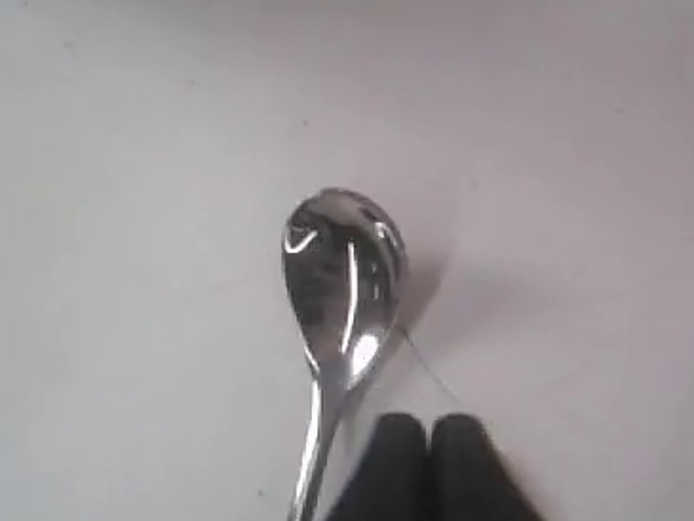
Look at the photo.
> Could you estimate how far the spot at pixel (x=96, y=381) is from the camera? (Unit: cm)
23.5 centimeters
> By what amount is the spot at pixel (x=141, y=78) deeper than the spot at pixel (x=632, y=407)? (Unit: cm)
4.1 centimeters
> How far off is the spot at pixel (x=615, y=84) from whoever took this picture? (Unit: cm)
22.5 centimeters
